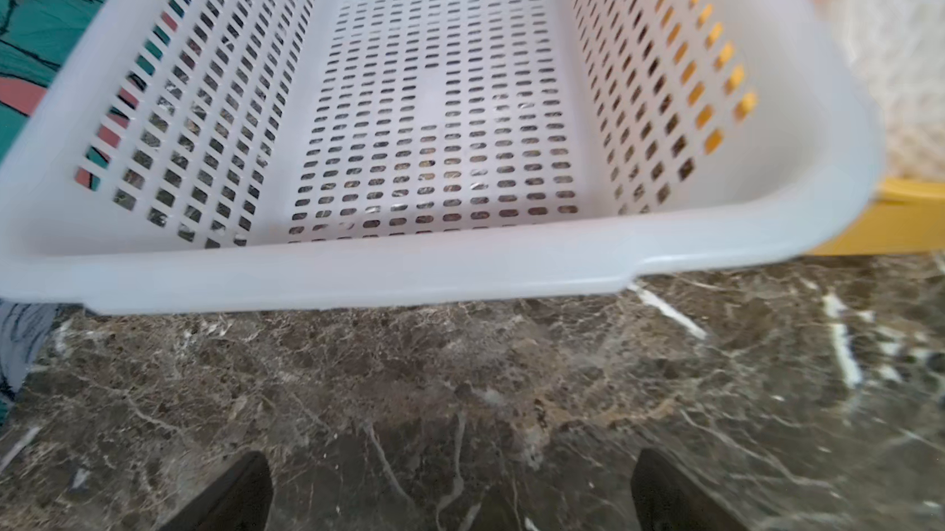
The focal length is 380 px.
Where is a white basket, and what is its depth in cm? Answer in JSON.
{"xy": [600, 96], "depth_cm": 20.8}
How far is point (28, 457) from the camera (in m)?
0.197
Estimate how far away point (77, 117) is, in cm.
14.3
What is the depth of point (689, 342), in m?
0.169
